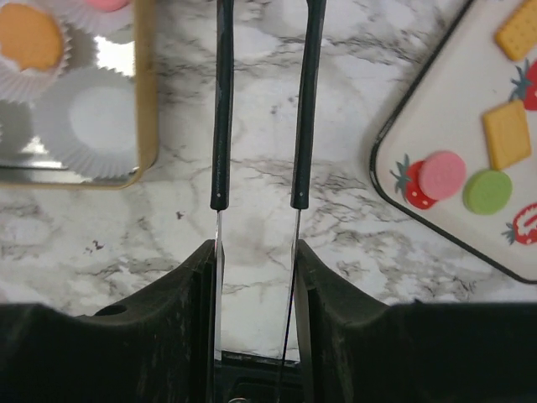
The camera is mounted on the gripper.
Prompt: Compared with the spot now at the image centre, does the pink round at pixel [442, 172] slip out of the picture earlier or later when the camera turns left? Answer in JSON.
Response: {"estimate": "earlier"}

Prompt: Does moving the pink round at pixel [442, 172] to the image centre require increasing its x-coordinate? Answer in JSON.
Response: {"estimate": "no"}

